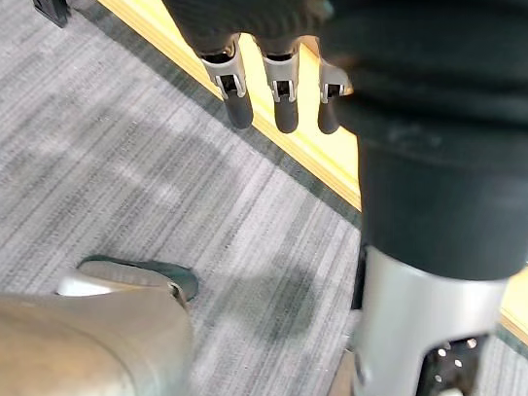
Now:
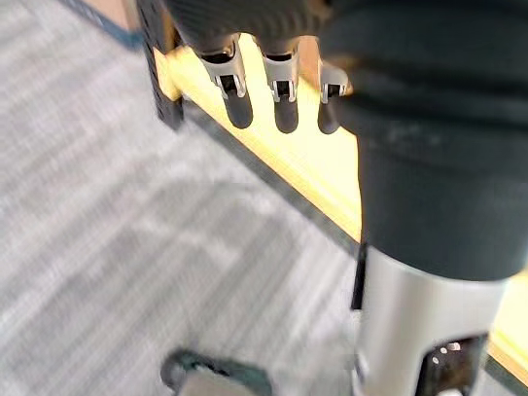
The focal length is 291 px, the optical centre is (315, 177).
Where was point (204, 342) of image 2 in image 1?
[122, 247]
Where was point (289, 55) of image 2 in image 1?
on the gripper
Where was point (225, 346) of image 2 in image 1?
[145, 250]
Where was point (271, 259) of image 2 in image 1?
[191, 169]
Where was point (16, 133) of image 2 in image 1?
out of view
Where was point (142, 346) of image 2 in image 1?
[51, 255]
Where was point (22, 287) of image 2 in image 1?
out of view
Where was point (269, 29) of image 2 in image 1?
on the gripper
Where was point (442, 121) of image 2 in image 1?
on the gripper
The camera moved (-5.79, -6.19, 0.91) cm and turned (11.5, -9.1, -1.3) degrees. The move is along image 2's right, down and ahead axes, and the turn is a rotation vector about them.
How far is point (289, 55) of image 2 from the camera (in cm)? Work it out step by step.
In image 1: it moves with the camera, so can't triangulate
Depth by eye ≈ 13.1 cm
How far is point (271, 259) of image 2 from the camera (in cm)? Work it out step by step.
In image 1: (191, 169)
Lens distortion: small
Without the rotation = (191, 169) rotated by (-11.5, 9.1, 1.3) degrees = (241, 225)
Shift in y = 225 − 259 = -34 px
Pixels from centre = 225 − 177 = 48 px
Depth = (focal length × move down − pixels from centre × move ahead) / shift = (291 × (-6.19) − 48 × 0.91) / (-34) = (-1801.29 − 43.68) / (-34) = -1844.97 / (-34) = 54.3 cm
